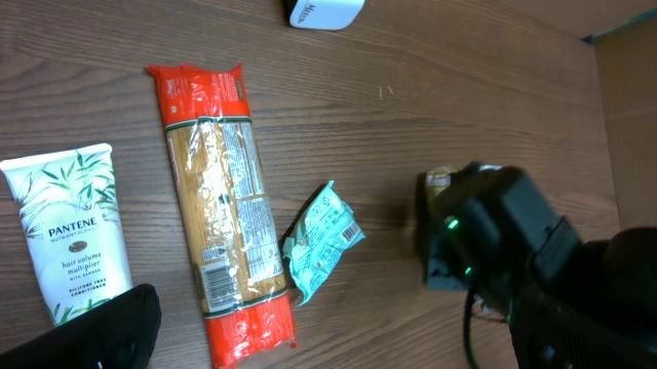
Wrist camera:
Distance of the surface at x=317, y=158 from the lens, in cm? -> 41.0
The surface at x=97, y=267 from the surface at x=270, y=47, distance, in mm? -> 289
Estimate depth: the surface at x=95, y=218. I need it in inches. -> 10.8
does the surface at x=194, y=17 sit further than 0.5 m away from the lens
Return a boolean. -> false
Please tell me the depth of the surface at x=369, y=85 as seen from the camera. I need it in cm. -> 46.3
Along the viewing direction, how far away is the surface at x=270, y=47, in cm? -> 39.7
